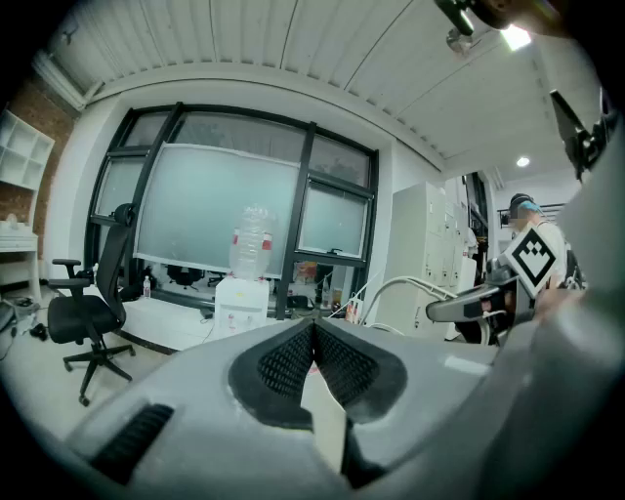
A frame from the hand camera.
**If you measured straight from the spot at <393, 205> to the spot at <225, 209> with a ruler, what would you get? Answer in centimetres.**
169.1 centimeters

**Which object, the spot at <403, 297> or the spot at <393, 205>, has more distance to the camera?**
the spot at <393, 205>

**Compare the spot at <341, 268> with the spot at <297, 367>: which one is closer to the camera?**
the spot at <297, 367>

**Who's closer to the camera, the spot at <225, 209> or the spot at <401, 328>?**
the spot at <401, 328>

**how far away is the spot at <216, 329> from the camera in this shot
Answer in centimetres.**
70.4 centimeters

